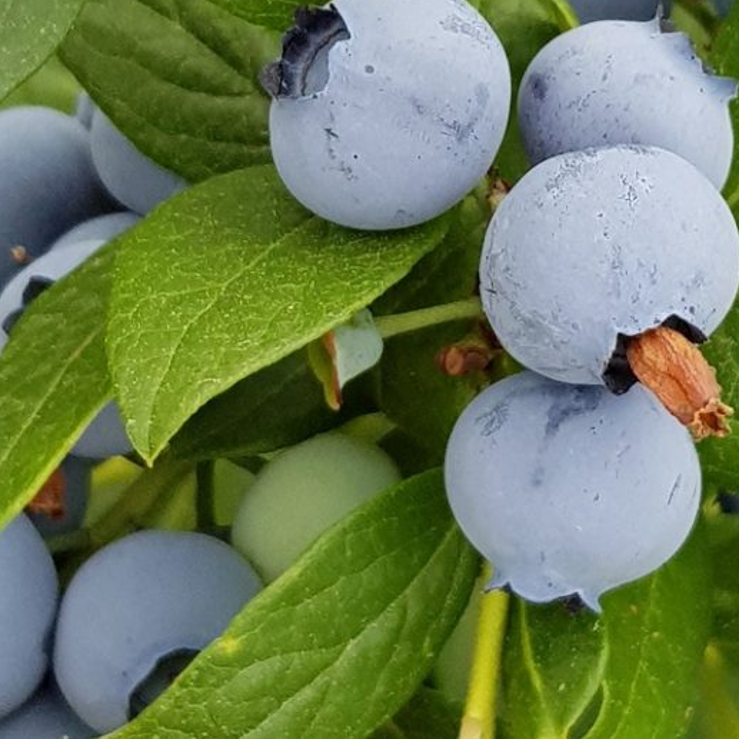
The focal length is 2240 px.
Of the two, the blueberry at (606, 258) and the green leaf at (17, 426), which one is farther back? The green leaf
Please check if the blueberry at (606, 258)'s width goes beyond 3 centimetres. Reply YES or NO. NO
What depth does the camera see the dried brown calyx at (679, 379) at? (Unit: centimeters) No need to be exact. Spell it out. Thirteen centimetres
